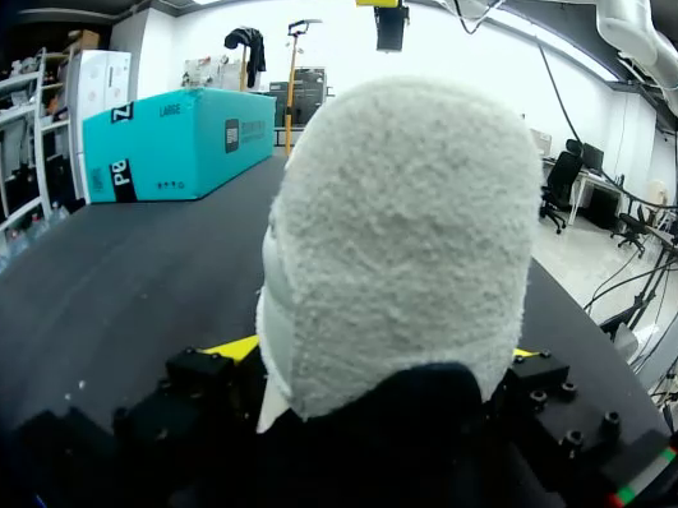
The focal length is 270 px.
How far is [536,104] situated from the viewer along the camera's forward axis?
2.367 meters

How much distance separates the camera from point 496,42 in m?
2.079

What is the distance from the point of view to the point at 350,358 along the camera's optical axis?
54 millimetres

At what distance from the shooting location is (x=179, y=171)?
315 millimetres

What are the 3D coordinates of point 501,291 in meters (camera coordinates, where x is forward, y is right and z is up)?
(0.049, 0.034, -0.008)

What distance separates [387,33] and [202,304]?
0.795 ft

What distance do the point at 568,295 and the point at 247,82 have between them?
2.894 m

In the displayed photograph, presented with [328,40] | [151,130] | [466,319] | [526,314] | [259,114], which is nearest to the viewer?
[466,319]

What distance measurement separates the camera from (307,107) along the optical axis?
7.907 feet

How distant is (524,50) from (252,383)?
4.023 meters

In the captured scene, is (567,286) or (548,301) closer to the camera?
(548,301)

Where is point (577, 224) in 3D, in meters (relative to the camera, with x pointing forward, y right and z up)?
(2.545, 3.198, 0.387)

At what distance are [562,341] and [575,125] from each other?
416.6 cm

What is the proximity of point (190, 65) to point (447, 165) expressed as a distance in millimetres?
3964

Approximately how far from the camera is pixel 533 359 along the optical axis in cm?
6.5

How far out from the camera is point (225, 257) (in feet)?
0.689

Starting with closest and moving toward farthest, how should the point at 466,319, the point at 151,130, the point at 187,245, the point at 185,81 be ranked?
1. the point at 466,319
2. the point at 187,245
3. the point at 151,130
4. the point at 185,81

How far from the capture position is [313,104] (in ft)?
7.867

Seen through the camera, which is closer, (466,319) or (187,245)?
(466,319)

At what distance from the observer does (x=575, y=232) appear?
227.7 cm

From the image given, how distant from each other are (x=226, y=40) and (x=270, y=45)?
0.708 metres

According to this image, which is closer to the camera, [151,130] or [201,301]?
[201,301]

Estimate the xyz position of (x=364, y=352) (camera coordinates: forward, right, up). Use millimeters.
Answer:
(53, 5, -21)
